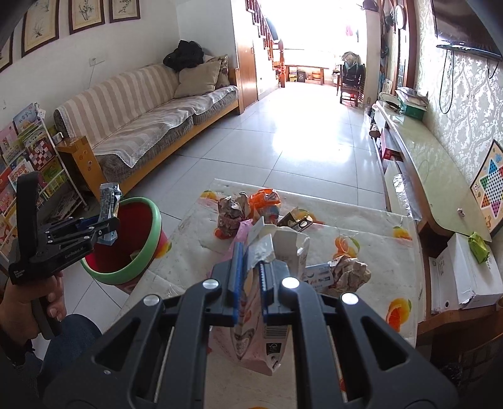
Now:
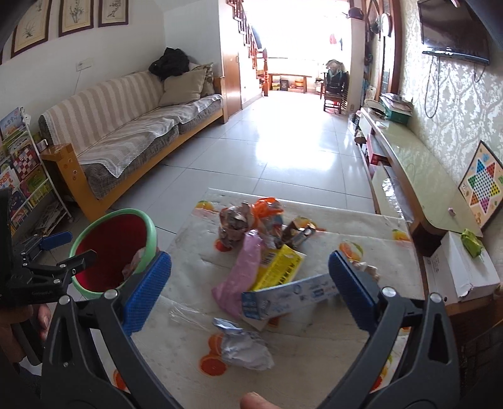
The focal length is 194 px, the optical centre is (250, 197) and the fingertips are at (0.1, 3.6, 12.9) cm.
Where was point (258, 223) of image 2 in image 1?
[254, 213]
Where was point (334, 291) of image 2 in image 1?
[321, 284]
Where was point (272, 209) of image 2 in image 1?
[268, 200]
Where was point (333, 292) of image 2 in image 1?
[320, 285]
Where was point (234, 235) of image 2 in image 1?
[229, 223]
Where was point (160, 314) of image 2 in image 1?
[158, 294]
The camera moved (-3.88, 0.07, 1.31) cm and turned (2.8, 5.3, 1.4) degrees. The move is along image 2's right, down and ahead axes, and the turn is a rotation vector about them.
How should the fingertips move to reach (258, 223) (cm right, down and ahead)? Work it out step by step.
Same point in image 1: (254, 213)
Lens distortion: small
Without the rotation = (254, 213) rotated by (-2.8, -5.3, -1.4) degrees = (237, 223)
Disparity in x = 237 - 258 = -21 px
Pixels from centre = 237 - 250 = -13 px
Depth = (focal length × move right - pixels from centre × move ahead) / disparity = (194 × (-3.88) - (-13) × 1.31) / (-21) = (-752.72 - (-17.03)) / (-21) = -735.69 / (-21) = 35.0 cm
Right of the camera = (x - centre x) × depth / focal length = (258 - 250) × 35.0 / 194 = 1.4 cm
Down from the camera = (y - centre y) × depth / focal length = (223 - 197) × 35.0 / 194 = 4.7 cm
From the fingertips = (right, down, depth) - fingertips = (1.4, 4.7, 35.0) - (0.1, 3.6, 12.9) = (1.3, 1.1, 22.1) cm
Is that point where the fingertips would close? no
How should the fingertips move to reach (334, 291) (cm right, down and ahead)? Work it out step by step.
Same point in image 1: (321, 284)
Lens distortion: too large to triangulate
Depth ≈ 23.5 cm
Right of the camera ≈ 12.2 cm
Down from the camera ≈ 13.5 cm
From the fingertips = (right, down, depth) - fingertips = (12.2, 13.5, 23.5) - (0.1, 3.6, 12.9) = (12.1, 9.9, 10.6) cm
Is that point where the fingertips would close? no
